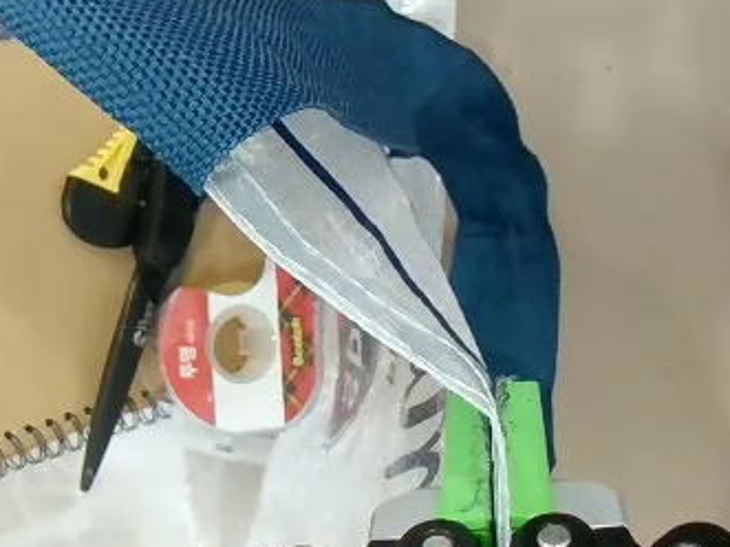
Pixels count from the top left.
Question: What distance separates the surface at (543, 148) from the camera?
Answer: About 23.3 centimetres

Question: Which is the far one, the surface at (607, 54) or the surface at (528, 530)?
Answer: The surface at (607, 54)

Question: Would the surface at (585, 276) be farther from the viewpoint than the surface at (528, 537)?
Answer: Yes

